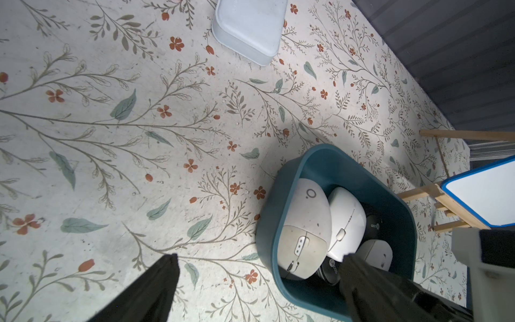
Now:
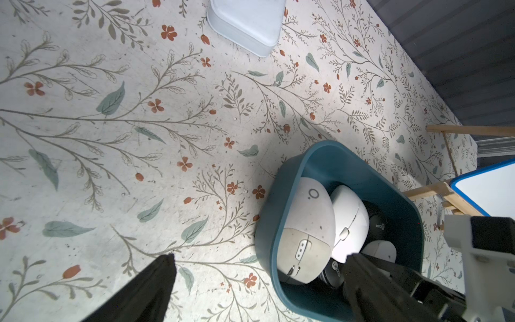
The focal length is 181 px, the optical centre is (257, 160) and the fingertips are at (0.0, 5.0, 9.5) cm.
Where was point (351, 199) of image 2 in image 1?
[348, 200]
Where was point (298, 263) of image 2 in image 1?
[296, 259]
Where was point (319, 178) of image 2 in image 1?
[316, 179]
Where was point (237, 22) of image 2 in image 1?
[239, 34]
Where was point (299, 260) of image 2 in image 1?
[298, 256]
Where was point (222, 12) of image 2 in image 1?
[226, 25]
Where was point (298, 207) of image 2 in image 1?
[297, 206]
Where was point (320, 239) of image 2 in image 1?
[317, 235]
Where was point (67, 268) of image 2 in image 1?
[82, 262]
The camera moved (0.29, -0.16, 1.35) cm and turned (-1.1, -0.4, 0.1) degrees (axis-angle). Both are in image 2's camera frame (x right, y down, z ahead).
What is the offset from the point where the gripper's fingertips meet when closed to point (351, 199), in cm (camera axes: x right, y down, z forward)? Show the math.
In image 1: (348, 200)
Lens distortion: small
With the camera's turn undone = (348, 200) rotated by (1.1, 0.4, -0.1) degrees = (349, 196)
Parallax in y = 196 - 199 = -3 px, too small to triangulate
Depth ≈ 24.0 cm
Right of the camera ≈ 12.5 cm
Down from the camera ≈ 4.9 cm
Offset = (right, down, depth) - fingertips = (12.5, 4.9, 24.0) - (0.0, 5.0, 9.5) = (12.5, -0.1, 14.5) cm
Between the fingers? no
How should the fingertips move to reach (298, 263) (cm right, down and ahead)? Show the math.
In image 1: (296, 259)
Lens distortion: small
With the camera's turn undone = (296, 259) rotated by (1.1, 0.4, -0.1) degrees = (297, 255)
Parallax in y = 255 - 263 = -8 px, too small to triangulate
Depth ≈ 17.8 cm
Right of the camera ≈ 4.0 cm
Down from the camera ≈ 9.5 cm
Offset = (right, down, depth) - fingertips = (4.0, 9.5, 17.8) - (0.0, 5.0, 9.5) = (4.0, 4.5, 8.3) cm
Between the fingers? no
